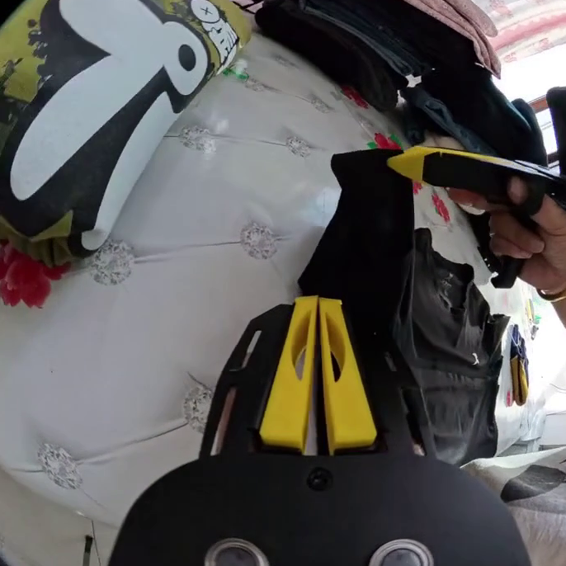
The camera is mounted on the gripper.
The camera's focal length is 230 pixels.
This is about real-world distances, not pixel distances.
Query: How far apart, point to point, are the spot at pixel (266, 282) and the spot at pixel (429, 263)? A rough figure will do. Tell me briefly.
Result: About 11 inches, straight-line.
Query: The spot at pixel (499, 332): less than 25 inches from camera? Yes or no?
Result: yes
Query: Looking from the camera, how much further away is the spot at pixel (226, 167) than the spot at pixel (349, 464)? A rough figure will do. Tell me briefly.
Result: 6 inches farther.
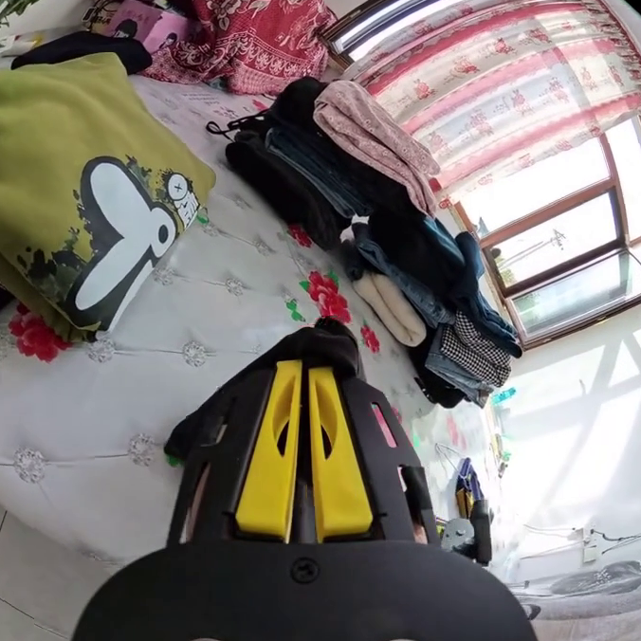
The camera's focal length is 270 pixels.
Query: How far apart, point to point, are the spot at pixel (485, 344) and the spot at pixel (146, 517)? A rough figure will do. Tell me briefly.
Result: About 34 inches, straight-line.
Query: The spot at pixel (124, 218): less than 4 inches from camera? Yes or no?
Result: no
Query: Looking from the camera, how much further away is the spot at pixel (518, 389) than the spot at pixel (146, 517)? A rough figure will do. Tell me briefly.
Result: 66 inches farther.
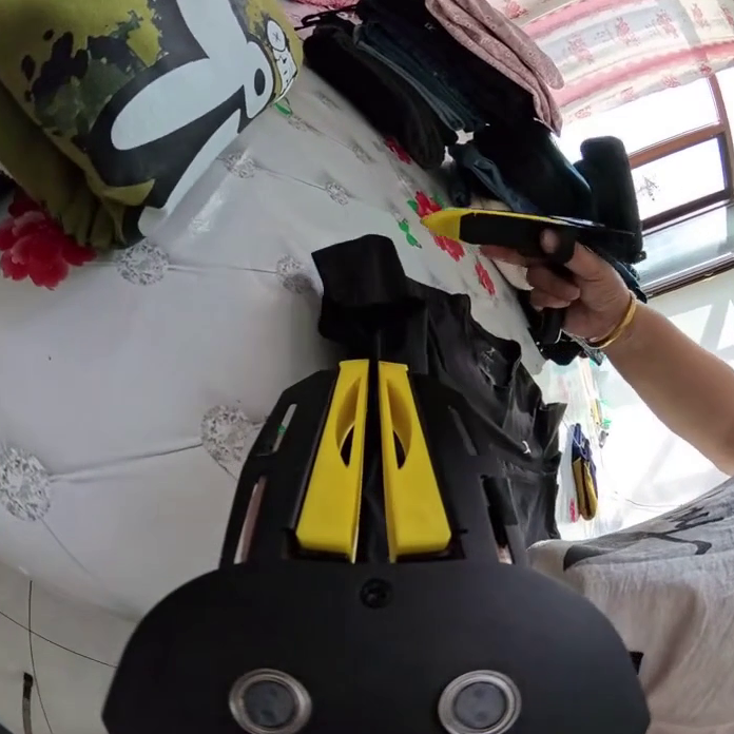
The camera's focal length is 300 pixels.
Query: How far apart, point to point, are the spot at pixel (141, 411) and the spot at pixel (448, 195)? A rough figure will do. Tell me briefly.
Result: About 27 inches, straight-line.
Query: The spot at pixel (534, 143): less than 10 inches from camera? Yes or no?
Result: no
Query: Looking from the camera, how much further away is the spot at pixel (305, 276) than the spot at pixel (157, 167)? A rough figure will do. Tell me briefly.
Result: 6 inches farther.
